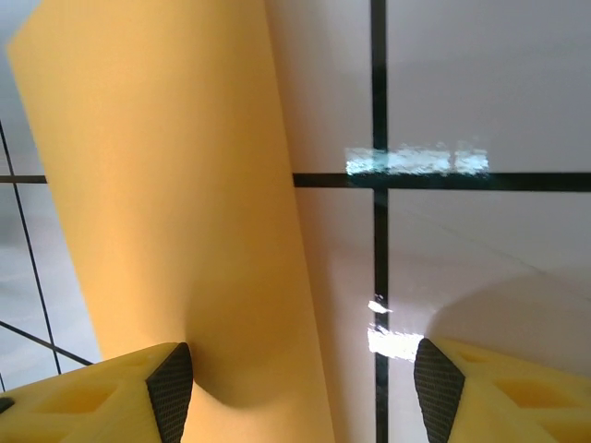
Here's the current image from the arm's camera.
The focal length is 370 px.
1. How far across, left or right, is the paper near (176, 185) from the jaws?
3.2 centimetres to the left
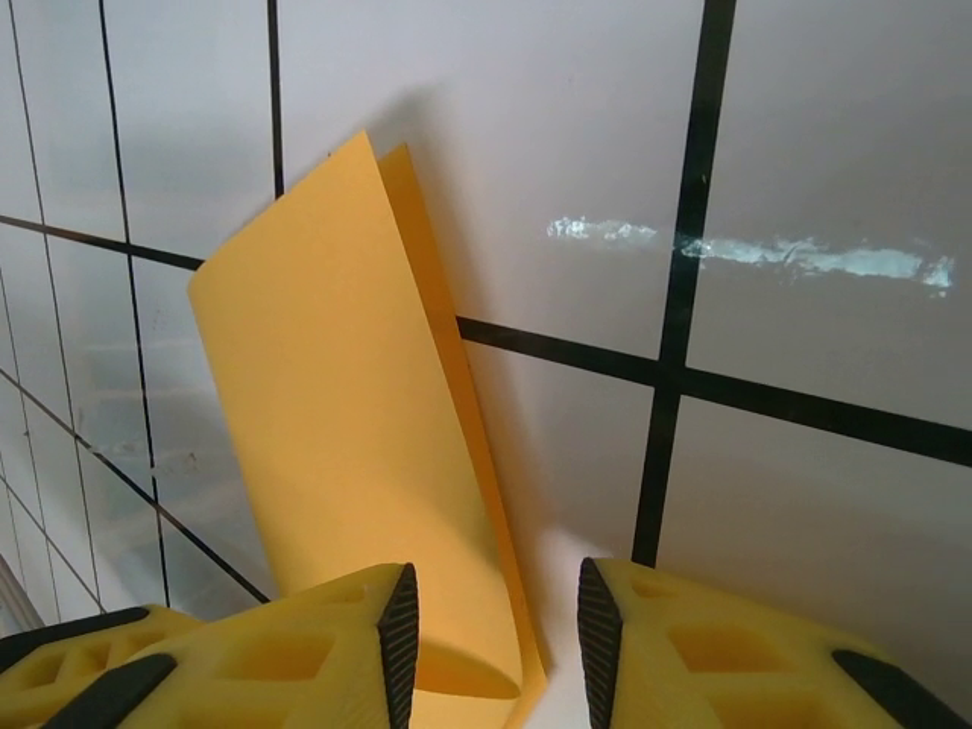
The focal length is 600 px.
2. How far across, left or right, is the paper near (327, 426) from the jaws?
3.8 centimetres to the left
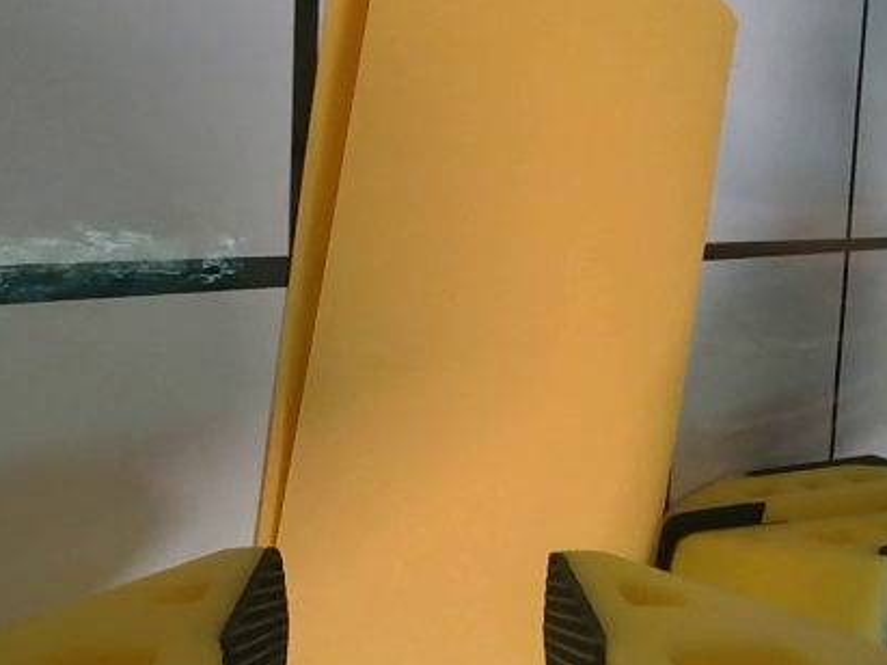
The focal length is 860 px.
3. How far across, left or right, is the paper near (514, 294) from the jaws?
1.7 centimetres to the right
